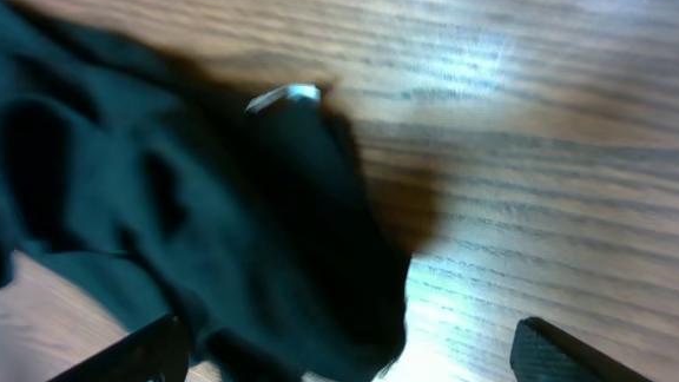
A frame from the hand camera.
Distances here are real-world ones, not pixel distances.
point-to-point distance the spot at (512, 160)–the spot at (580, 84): 3 centimeters
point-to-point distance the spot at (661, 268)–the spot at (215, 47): 19 centimeters
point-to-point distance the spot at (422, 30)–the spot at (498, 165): 5 centimeters
